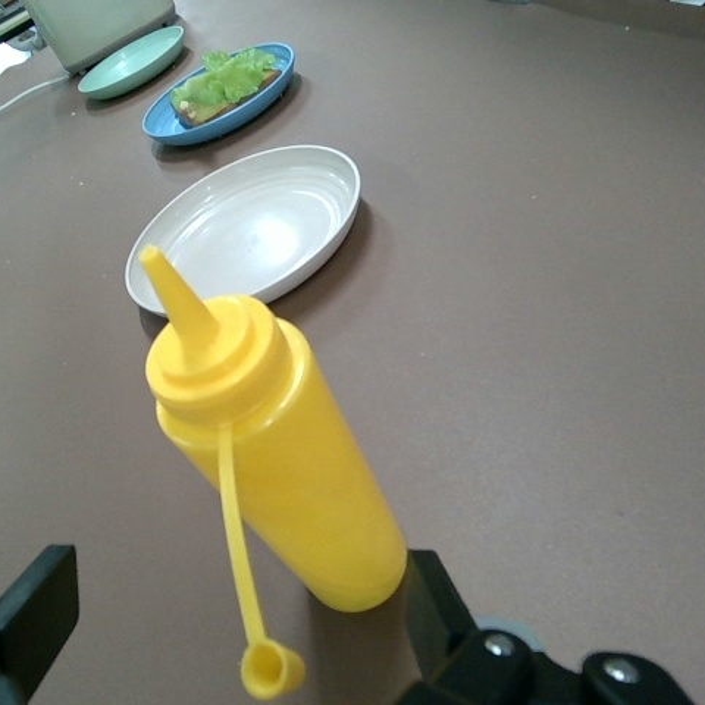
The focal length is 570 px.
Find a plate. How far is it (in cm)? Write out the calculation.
Position in the image: (256, 226)
Opposite edges: (129, 293), (359, 178)
Size in the image = √((359 - 129)² + (293 - 178)²) = 257 px
True size ≈ 19.4 cm
Distance = focal length · true size / size in the image = 570 · 19.4 / 257 = 43.0 cm
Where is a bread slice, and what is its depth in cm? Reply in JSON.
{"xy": [194, 116], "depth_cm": 61.9}
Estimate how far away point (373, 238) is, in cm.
40.3
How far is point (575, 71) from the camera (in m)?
0.447
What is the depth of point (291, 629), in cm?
24.5
